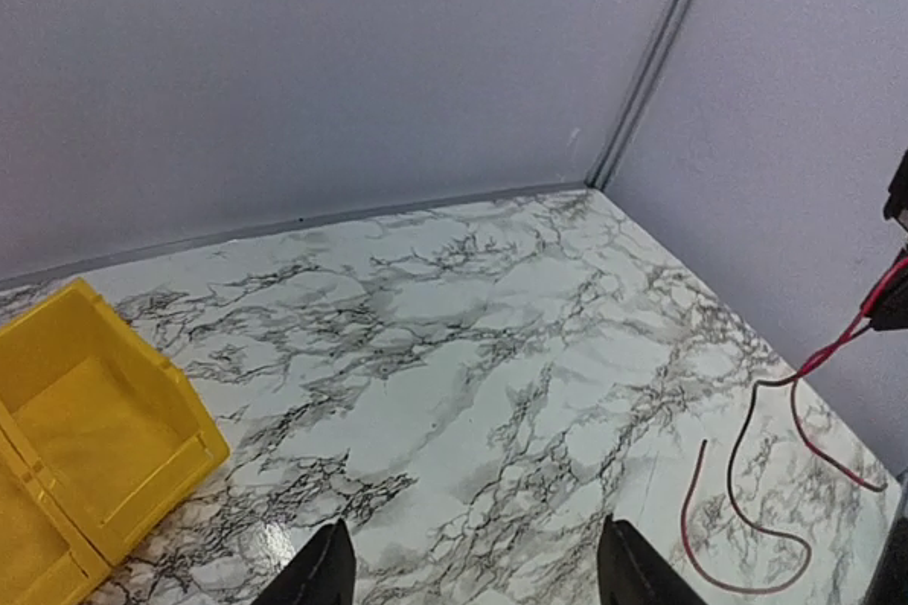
- fingertips to the yellow bin located at <107, 435> (m): 0.36
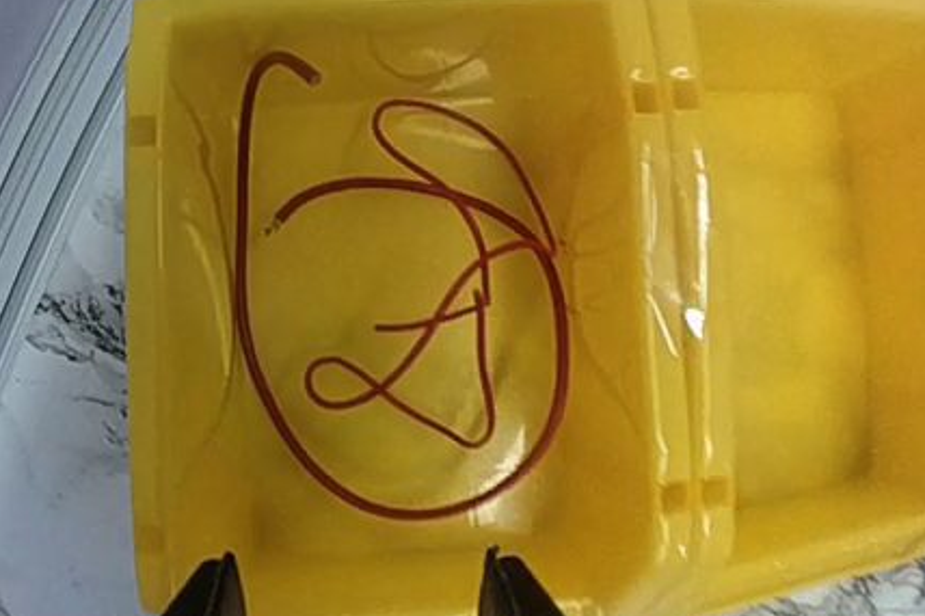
- fingertips to the yellow plastic bin located at <530, 52> (m): 0.14
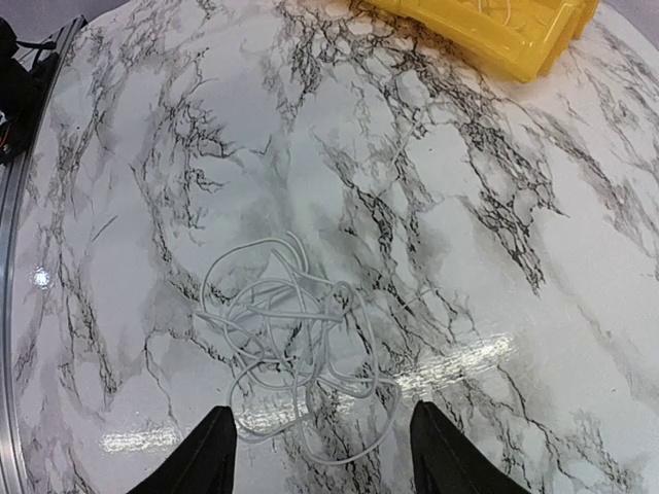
- fingertips to the yellow bin located at <520, 36> (m): 0.26
